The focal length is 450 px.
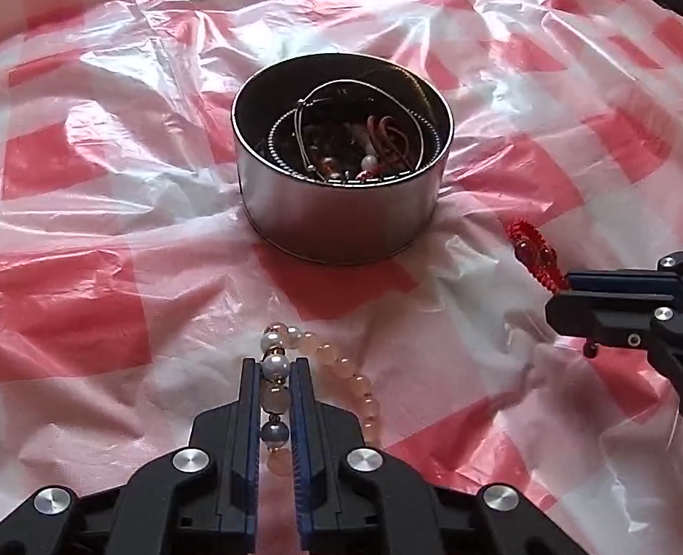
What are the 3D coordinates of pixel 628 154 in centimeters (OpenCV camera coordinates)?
(19.4, -7.7, 24.6)

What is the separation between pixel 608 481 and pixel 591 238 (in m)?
0.12

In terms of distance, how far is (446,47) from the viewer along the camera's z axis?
0.959 ft

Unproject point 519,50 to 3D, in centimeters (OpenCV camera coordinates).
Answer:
(14.7, -17.3, 30.2)

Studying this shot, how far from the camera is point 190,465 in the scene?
75 mm

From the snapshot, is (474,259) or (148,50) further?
(148,50)

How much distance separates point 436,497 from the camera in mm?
73

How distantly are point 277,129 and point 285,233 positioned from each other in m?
0.05

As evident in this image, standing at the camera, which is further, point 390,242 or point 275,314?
point 390,242

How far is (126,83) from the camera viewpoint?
8.95 inches

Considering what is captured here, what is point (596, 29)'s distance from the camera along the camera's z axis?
0.38 m

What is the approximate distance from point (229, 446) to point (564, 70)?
0.34m

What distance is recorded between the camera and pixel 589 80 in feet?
0.93

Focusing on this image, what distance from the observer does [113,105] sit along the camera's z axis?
218 mm

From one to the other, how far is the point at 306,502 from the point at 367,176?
0.491 feet

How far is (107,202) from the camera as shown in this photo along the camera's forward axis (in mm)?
180

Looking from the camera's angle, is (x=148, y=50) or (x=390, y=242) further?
(x=148, y=50)

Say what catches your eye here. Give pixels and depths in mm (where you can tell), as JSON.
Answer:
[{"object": "peach bead bracelet", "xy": [344, 376]}, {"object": "round metal tin", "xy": [344, 216], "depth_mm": 174}, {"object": "red cord bracelet", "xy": [537, 252]}]
